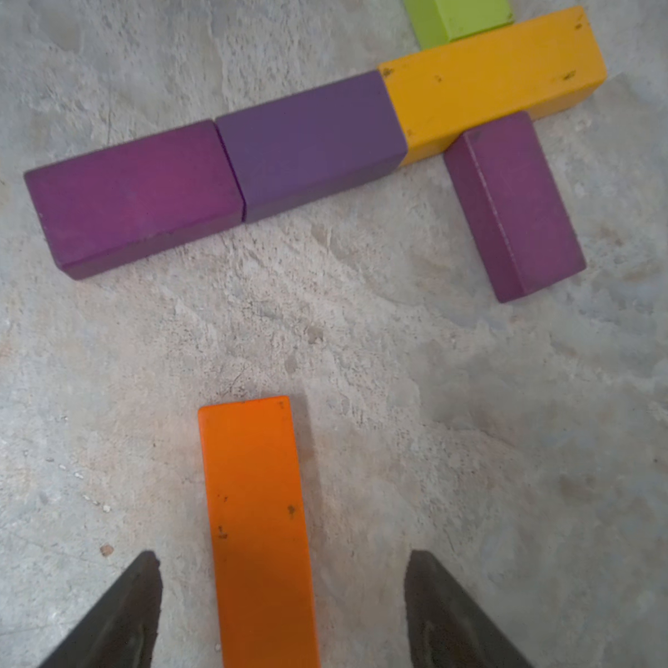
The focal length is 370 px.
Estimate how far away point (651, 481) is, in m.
0.157
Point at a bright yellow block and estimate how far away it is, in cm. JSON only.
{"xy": [534, 65], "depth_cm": 14.9}
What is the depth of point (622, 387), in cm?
15.9
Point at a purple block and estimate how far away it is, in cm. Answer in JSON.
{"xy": [137, 198], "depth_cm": 11.8}
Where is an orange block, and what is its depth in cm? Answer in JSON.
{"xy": [248, 430], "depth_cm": 11.8}
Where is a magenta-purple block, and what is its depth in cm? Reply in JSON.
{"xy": [496, 161], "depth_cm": 14.2}
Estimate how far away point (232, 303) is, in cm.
13.6
